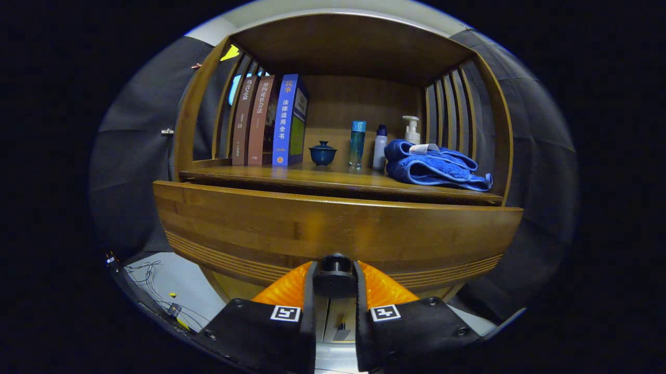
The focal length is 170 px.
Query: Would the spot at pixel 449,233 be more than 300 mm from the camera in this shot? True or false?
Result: false
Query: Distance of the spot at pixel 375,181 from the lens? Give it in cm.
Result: 21.7
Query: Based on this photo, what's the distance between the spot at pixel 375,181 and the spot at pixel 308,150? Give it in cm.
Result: 34.7
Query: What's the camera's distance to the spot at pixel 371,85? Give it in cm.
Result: 44.2
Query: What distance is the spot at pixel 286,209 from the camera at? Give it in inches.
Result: 5.7
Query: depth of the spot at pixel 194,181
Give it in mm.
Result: 190
